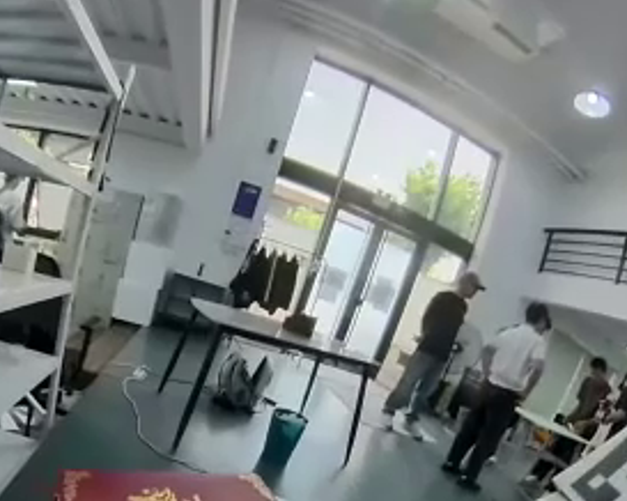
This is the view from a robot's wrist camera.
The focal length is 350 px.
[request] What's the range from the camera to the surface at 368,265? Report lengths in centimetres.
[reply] 559 cm
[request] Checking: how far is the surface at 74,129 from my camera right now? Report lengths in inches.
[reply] 162 in
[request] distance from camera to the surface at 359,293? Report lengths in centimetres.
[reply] 552 cm
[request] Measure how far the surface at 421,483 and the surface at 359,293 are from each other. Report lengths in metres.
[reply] 3.45 m
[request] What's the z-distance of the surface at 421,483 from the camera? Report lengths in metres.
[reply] 2.22 m
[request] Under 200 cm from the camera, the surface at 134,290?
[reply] no
